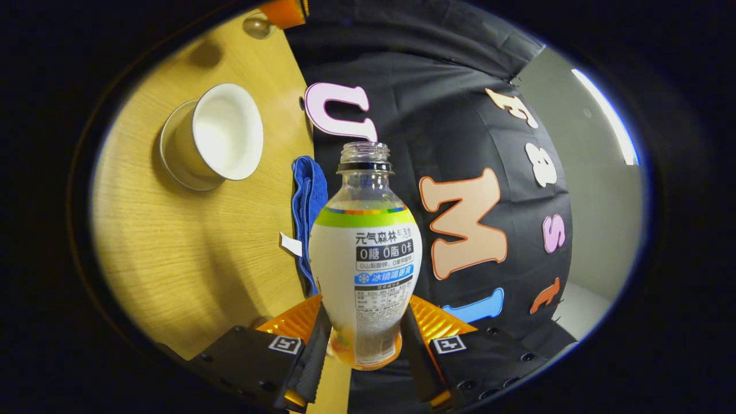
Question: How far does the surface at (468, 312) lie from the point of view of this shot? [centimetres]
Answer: 54.9 centimetres.

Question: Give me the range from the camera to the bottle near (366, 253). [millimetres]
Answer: 78 millimetres.

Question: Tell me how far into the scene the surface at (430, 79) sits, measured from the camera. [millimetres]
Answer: 719 millimetres.

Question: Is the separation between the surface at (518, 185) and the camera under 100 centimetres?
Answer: Yep.

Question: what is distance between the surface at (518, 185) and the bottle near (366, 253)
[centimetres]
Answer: 87.8 centimetres.

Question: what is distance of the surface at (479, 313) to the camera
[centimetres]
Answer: 54.3 centimetres.

